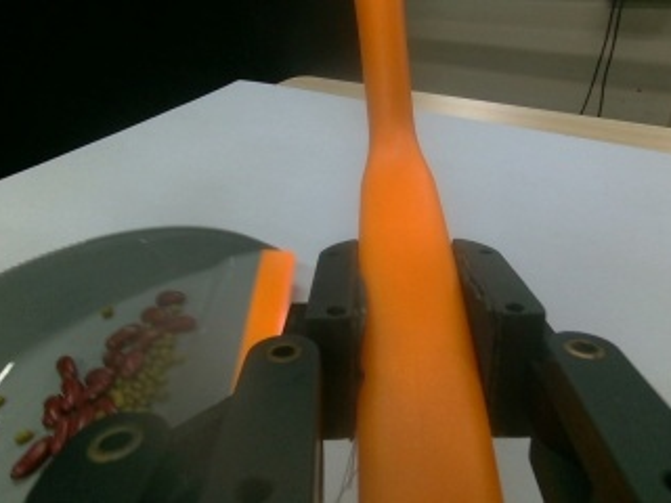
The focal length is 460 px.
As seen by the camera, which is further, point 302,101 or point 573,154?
point 302,101

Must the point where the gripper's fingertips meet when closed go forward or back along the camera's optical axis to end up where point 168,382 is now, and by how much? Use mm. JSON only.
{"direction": "forward", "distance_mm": 91}

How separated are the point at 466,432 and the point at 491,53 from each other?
1.45m

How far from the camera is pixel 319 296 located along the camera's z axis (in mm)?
84

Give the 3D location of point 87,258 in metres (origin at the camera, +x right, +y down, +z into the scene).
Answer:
(-0.129, 0.004, 0.246)

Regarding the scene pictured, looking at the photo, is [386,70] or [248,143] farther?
[248,143]

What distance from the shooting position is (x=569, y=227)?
0.26m

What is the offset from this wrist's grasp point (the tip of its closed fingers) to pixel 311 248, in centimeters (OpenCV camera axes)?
(-3.0, -0.8, 16.4)

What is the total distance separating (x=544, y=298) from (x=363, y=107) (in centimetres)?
29.6

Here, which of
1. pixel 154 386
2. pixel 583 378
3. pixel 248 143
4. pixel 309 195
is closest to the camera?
pixel 583 378

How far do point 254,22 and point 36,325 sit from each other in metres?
0.88

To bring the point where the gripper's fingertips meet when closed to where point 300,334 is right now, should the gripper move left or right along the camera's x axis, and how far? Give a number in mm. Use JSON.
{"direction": "left", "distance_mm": 22}

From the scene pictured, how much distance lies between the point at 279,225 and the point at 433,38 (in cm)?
130.5

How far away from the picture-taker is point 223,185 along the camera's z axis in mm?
354

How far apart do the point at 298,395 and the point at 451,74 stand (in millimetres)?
1517

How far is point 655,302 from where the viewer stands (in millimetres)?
207

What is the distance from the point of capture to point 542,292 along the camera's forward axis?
222mm

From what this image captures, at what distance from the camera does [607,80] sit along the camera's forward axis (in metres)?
1.19

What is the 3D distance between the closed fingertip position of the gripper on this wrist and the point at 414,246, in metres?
0.01

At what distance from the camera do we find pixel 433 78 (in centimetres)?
145.7

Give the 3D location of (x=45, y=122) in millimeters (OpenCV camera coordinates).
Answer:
(-442, -197, 721)

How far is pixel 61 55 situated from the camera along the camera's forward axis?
2.334 ft

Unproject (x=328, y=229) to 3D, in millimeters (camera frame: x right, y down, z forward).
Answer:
(-4, -14, 289)

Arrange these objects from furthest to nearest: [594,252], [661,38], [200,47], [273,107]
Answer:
[661,38], [200,47], [273,107], [594,252]

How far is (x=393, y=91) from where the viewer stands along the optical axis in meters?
0.17

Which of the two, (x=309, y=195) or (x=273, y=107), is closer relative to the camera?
(x=309, y=195)

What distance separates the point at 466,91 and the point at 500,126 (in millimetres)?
1144
